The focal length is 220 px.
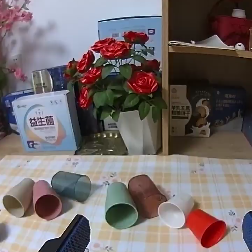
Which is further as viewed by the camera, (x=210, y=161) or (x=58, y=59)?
(x=58, y=59)

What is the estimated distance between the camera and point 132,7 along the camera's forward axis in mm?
882

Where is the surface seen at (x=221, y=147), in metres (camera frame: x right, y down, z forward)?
(0.372, 0.080, 0.782)

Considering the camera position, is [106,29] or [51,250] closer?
[51,250]

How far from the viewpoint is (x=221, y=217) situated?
43.0 cm

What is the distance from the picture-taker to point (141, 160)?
70.5 centimetres

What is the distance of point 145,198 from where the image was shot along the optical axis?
1.472 ft

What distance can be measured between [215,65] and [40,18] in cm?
90.7

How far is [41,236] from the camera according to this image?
1.428 feet

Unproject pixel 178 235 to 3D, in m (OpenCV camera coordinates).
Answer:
(0.108, 0.231, 0.407)

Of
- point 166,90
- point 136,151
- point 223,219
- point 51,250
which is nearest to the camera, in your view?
point 51,250

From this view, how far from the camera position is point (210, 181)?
568 millimetres

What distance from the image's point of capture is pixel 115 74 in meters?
0.61

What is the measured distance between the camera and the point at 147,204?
0.45 metres

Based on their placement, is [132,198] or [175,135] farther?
[175,135]

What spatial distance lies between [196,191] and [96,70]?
0.43 meters

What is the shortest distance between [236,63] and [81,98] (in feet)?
2.24

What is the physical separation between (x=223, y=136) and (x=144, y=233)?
62.0cm

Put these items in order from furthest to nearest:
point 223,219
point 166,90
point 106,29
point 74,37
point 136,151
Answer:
point 74,37
point 106,29
point 136,151
point 166,90
point 223,219

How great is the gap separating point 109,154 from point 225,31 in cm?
64.3

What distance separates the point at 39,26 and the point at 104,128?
65.9 centimetres

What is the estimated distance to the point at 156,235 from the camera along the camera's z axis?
1.356 ft

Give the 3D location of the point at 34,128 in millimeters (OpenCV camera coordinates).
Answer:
(-393, -2, 869)
